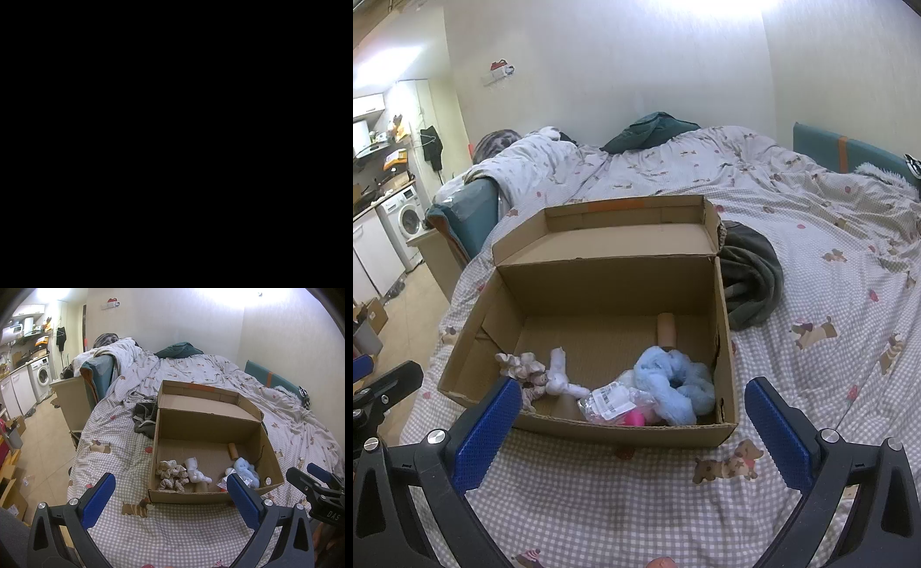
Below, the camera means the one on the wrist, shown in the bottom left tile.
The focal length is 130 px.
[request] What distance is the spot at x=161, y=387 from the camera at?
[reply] 39.7 centimetres.
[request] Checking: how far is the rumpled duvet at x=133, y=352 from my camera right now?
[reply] 97.7 centimetres.
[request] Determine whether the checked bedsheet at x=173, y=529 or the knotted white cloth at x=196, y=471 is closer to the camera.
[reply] The checked bedsheet.
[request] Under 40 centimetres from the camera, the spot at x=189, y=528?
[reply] Yes.
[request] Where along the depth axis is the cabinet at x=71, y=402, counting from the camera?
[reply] 68.7 centimetres.
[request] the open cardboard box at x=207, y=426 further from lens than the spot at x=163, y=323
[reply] No.
